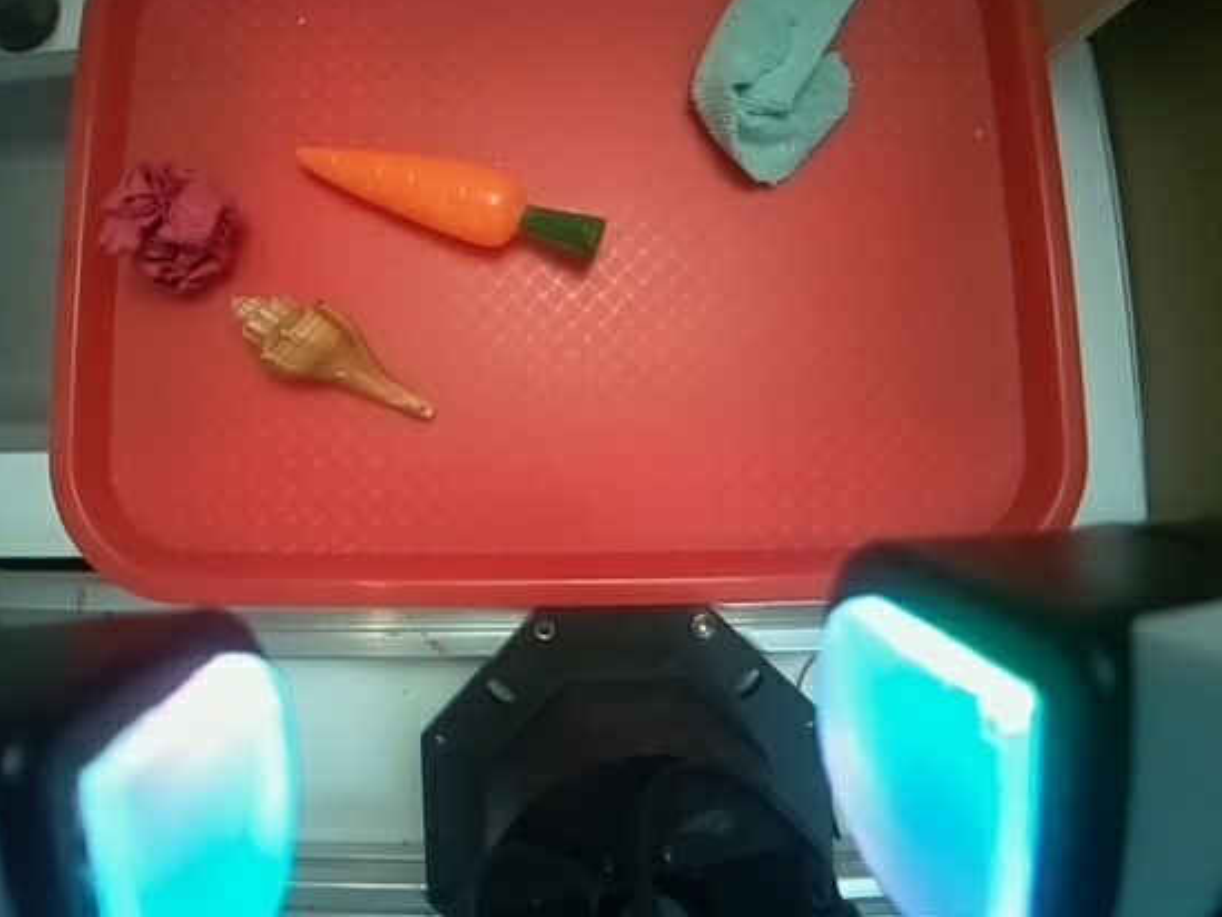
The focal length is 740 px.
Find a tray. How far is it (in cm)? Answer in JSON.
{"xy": [777, 408], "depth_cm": 29.1}
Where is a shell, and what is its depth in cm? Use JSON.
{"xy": [321, 350], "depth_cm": 26.6}
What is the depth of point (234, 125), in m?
0.296
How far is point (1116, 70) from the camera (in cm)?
30.0
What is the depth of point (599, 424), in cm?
28.9
